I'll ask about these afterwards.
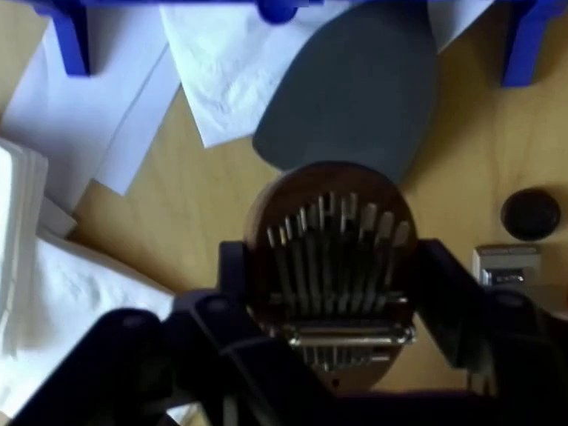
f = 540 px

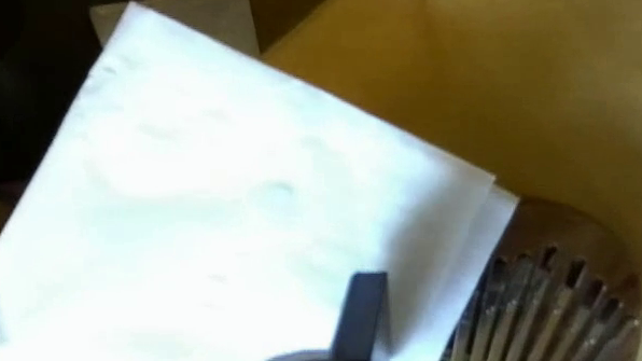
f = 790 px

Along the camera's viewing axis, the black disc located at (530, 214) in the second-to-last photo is 13 inches out.
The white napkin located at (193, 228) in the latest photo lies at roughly 7 inches from the camera.
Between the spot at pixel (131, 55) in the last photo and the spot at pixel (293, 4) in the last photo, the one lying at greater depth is the spot at pixel (293, 4) in the last photo.
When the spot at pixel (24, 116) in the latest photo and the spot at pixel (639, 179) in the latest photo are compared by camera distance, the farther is the spot at pixel (24, 116) in the latest photo.
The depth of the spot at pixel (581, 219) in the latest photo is 6 inches.
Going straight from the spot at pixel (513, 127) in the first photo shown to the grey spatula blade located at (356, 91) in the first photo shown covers 4 inches.
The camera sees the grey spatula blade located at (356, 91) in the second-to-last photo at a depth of 12 inches.
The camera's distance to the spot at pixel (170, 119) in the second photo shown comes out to 7 inches.
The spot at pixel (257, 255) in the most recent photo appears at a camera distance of 6 inches.
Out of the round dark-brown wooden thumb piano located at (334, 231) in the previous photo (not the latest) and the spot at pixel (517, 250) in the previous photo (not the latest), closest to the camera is the round dark-brown wooden thumb piano located at (334, 231) in the previous photo (not the latest).
